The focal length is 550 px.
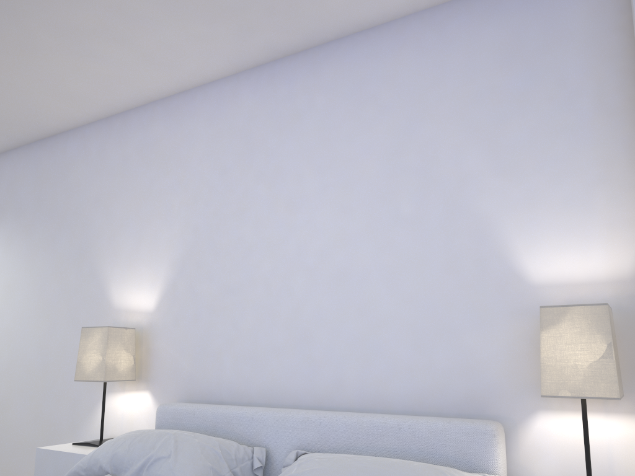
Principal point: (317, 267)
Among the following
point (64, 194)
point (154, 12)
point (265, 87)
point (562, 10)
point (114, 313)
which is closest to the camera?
point (562, 10)

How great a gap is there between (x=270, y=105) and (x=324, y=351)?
1248 mm

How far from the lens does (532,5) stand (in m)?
2.11

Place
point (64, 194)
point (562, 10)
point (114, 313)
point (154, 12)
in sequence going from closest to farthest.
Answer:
1. point (562, 10)
2. point (154, 12)
3. point (114, 313)
4. point (64, 194)

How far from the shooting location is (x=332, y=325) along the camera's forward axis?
236cm

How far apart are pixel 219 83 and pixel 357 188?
43.0 inches

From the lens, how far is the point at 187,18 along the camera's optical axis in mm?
2423

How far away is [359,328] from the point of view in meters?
2.29

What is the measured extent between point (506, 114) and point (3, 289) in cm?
337

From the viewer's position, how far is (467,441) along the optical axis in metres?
1.83

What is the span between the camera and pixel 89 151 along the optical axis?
136 inches

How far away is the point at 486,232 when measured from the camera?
2074 mm

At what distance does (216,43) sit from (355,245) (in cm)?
119

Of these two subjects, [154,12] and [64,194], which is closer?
[154,12]

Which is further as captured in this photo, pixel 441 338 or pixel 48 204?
pixel 48 204

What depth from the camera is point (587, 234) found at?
6.21 feet

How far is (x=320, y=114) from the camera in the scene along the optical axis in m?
2.56

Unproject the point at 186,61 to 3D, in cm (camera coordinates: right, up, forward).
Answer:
(-66, 104, 277)

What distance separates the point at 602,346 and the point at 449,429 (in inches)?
22.5

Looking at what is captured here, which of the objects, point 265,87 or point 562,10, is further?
point 265,87

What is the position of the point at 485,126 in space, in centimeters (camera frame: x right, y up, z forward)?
(65, 55, 214)

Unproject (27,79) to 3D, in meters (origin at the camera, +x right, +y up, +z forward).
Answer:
(-1.56, 1.01, 2.95)

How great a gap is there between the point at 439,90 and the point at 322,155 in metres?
0.58
